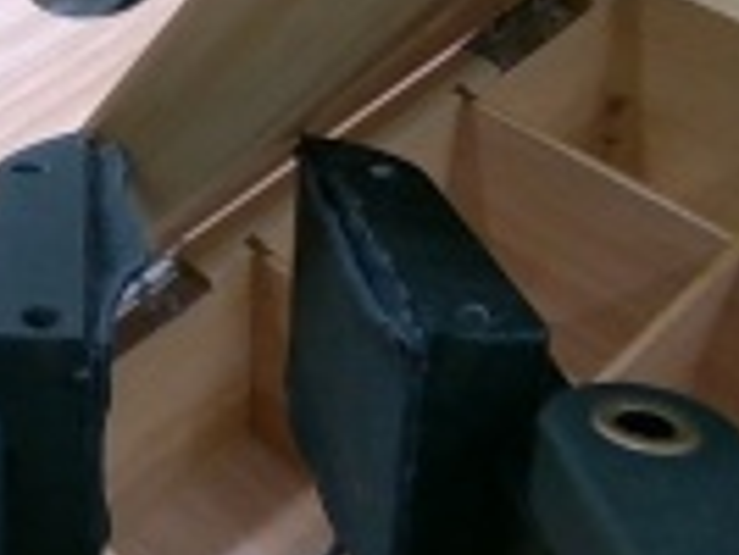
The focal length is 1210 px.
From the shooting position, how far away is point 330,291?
94mm

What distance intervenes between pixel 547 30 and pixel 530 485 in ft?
0.817

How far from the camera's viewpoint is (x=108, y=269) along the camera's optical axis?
90 mm

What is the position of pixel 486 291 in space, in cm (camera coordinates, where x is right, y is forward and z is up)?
(0.7, 8.4, -0.1)

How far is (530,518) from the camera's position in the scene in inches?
3.09

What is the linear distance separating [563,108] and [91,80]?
0.160 meters

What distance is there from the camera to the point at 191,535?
0.283 meters

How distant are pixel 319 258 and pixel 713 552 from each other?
0.129 feet

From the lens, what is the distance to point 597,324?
302mm

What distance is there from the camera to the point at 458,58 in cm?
29.9

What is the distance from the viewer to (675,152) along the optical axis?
1.147 feet

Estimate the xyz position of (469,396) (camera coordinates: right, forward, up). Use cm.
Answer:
(0.6, 8.0, -0.7)

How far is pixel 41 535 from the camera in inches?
3.02

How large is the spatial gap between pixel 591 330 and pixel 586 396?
22.9cm

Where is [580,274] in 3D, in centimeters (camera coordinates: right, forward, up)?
(4.7, 29.8, 0.1)

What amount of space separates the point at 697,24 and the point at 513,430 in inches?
10.36

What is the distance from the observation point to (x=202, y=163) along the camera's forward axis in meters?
0.112

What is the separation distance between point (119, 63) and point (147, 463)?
0.186 meters
